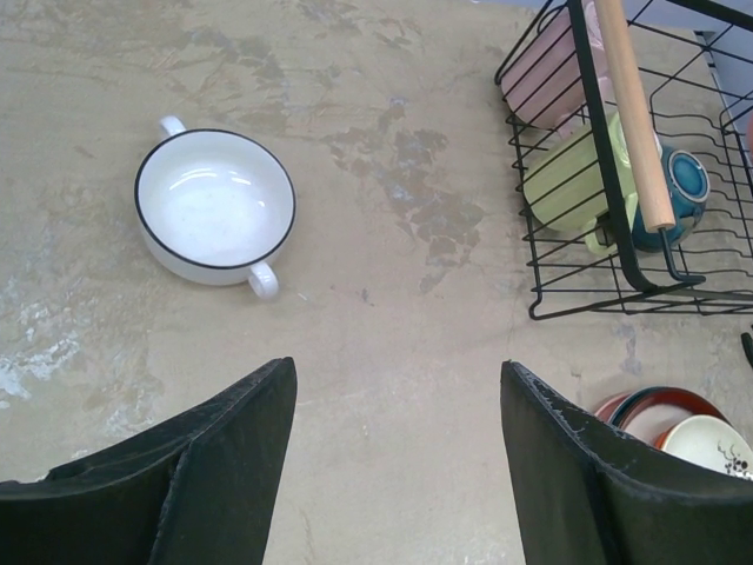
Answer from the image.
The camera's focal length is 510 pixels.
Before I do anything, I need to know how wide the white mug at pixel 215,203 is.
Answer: Around 4.2 inches across.
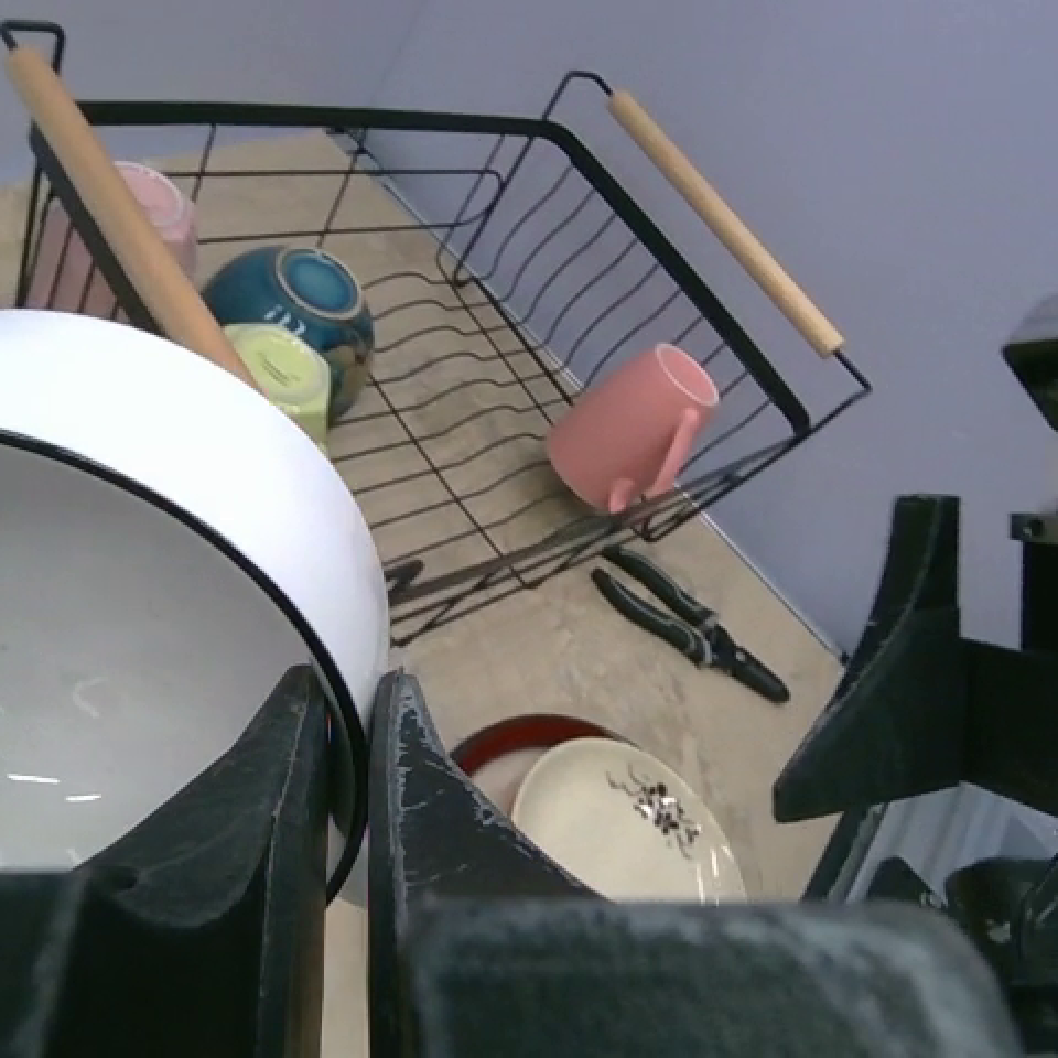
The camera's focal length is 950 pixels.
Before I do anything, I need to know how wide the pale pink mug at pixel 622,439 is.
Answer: Around 3.3 inches across.
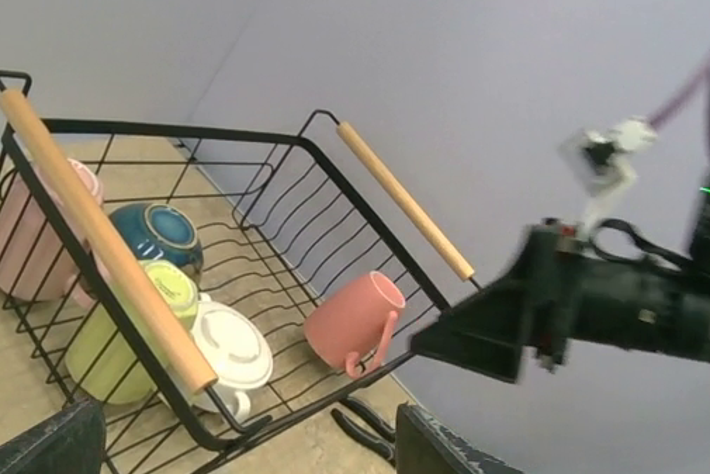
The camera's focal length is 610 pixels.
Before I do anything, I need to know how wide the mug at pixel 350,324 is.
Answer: Around 4.7 inches across.
